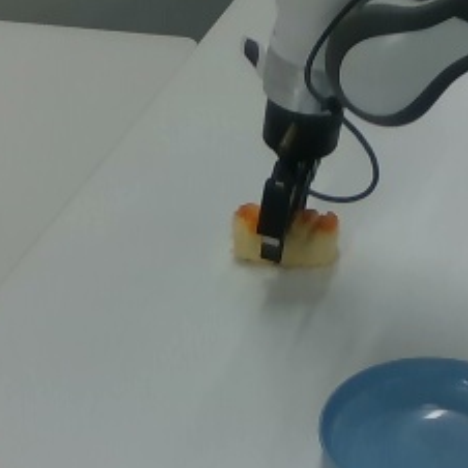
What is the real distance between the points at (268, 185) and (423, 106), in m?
0.207
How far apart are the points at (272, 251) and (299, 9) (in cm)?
25.4
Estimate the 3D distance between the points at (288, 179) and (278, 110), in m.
0.068
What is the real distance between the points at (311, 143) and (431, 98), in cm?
18.7
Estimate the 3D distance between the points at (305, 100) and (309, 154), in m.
0.063
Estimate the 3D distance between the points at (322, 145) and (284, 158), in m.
0.037
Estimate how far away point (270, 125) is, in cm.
119.7
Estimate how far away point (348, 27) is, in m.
1.015
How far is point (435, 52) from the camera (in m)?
0.987
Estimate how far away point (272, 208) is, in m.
1.201
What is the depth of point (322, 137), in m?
1.186
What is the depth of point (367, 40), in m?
1.001
